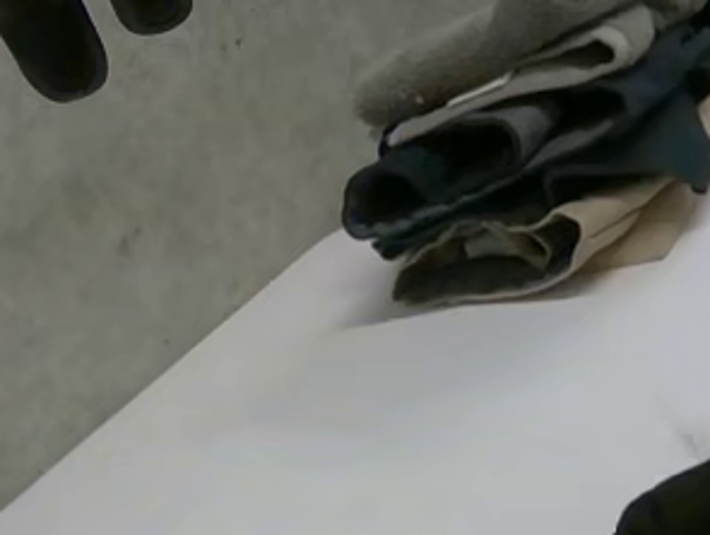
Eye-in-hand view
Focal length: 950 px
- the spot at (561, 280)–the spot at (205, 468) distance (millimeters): 247
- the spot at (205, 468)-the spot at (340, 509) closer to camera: spot at (340, 509)
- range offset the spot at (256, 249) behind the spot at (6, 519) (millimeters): 247
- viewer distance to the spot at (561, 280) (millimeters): 584
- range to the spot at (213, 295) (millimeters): 860
